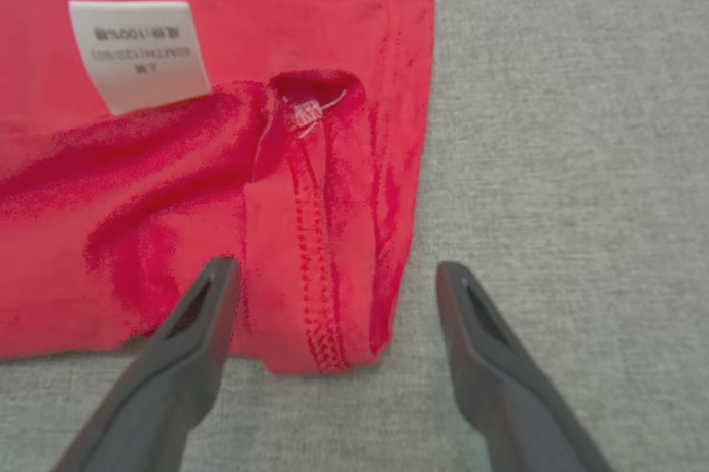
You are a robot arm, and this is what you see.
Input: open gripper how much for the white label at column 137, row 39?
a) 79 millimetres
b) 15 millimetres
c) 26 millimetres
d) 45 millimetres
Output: c)
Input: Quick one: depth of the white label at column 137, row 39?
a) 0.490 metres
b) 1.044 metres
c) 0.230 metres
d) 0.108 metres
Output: d)
